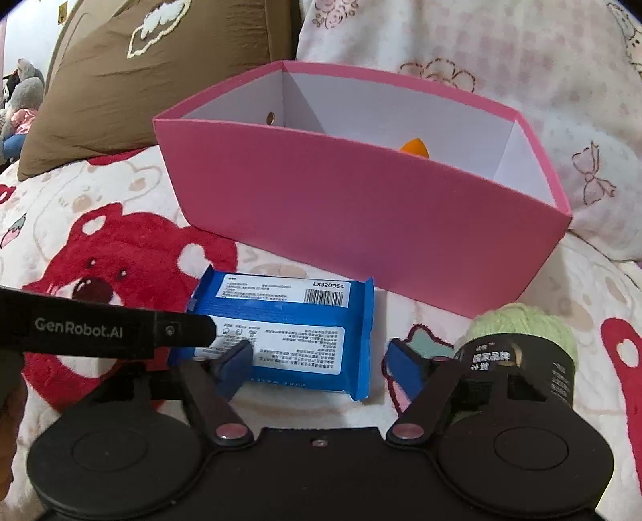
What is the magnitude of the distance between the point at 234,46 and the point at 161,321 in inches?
15.07

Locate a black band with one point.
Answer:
(526, 349)

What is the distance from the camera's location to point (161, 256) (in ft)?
0.808

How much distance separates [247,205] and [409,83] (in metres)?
0.226

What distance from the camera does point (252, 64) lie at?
12.88 inches

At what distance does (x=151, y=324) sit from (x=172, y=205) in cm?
21.9

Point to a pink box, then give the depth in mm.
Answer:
(353, 217), 181 mm

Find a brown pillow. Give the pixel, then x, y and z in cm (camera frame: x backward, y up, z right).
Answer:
(161, 72), at (-31.8, 30.2, -23.3)

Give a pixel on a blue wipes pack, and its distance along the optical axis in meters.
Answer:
[289,333], 0.179 meters

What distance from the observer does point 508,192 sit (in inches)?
4.80

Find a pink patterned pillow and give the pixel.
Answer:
[482,56]

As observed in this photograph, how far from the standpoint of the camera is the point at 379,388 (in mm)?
171

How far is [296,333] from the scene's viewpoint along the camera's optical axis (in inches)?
7.04

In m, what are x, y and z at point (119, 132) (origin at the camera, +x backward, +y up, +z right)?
(-0.361, 0.234, -0.321)

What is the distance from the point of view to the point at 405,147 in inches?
11.81

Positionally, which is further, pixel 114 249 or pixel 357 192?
pixel 114 249

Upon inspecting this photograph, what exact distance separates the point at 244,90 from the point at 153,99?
0.196 m

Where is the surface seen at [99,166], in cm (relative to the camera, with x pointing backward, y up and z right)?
(-36.2, 17.9, -35.5)

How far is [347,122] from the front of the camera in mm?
338

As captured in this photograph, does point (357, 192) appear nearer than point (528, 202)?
No

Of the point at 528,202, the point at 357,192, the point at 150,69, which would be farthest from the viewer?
the point at 150,69

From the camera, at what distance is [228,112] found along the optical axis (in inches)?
10.23
